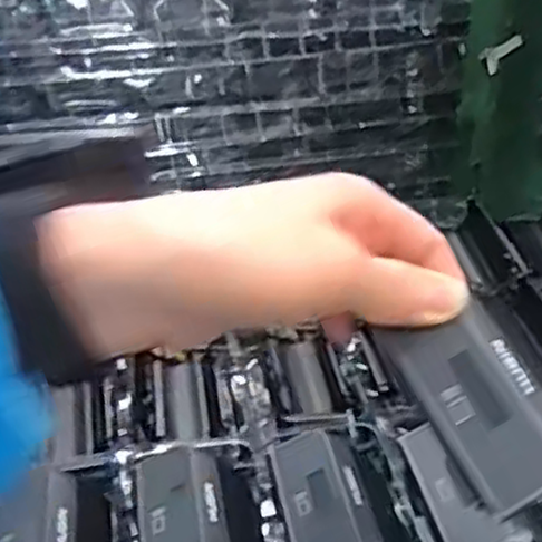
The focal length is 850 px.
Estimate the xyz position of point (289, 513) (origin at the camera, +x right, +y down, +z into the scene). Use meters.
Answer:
(0.008, 0.101, 0.356)

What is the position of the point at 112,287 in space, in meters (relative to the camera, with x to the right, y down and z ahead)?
(-0.046, 0.005, 0.250)

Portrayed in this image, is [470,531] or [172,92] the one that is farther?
[172,92]

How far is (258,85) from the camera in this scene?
57.4 cm

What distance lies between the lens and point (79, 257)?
24.2 centimetres

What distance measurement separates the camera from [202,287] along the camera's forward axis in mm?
257

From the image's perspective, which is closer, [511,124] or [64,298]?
[64,298]

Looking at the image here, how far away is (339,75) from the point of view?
59.8cm

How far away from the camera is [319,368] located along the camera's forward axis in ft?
1.480

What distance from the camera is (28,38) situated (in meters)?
0.517

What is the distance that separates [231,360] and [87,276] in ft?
0.713

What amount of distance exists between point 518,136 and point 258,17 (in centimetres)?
19.7

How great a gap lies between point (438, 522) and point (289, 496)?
63mm

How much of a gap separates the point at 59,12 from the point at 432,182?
296 mm

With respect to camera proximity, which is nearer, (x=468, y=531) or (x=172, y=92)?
(x=468, y=531)

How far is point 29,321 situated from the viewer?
255 millimetres

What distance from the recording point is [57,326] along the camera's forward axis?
25.7cm

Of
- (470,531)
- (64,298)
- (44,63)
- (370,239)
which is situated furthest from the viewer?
(44,63)

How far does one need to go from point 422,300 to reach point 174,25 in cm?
32.9

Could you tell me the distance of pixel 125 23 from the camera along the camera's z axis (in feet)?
1.725

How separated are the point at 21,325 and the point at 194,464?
0.139 meters

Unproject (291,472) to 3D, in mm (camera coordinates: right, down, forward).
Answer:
(9, 87, 370)

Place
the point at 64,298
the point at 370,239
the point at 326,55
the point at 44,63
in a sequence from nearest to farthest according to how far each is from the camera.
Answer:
the point at 64,298 → the point at 370,239 → the point at 44,63 → the point at 326,55
